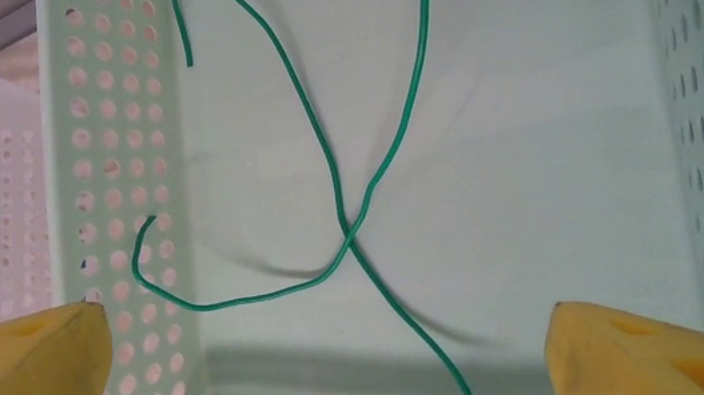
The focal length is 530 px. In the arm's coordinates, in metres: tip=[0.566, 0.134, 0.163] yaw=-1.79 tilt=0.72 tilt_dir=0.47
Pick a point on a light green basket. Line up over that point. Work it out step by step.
Light green basket: at (112, 71)
Going straight down, the gripper lands at: (495, 237)
Offset right in the image ≈ -0.175 m
Offset up in the image ≈ 0.080 m
Image right, in the arm's axes = (cos(yaw), sin(yaw)) = (cos(-1.79), sin(-1.79)) = (-0.217, -0.976)
Image up, in the arm's axes = (-sin(yaw), cos(yaw)) = (0.976, -0.217)
Move = offset right × image right + offset up × image up = -0.175 × (-0.217, -0.976) + 0.080 × (0.976, -0.217) = (0.116, 0.153) m
New position = tip + move = (0.566, 0.134) + (0.116, 0.153) = (0.682, 0.287) m
Distance to move = √(0.116² + 0.153²) = 0.192 m
Lined up already (within 0.02 m)? 0.192 ≥ 0.02, so no
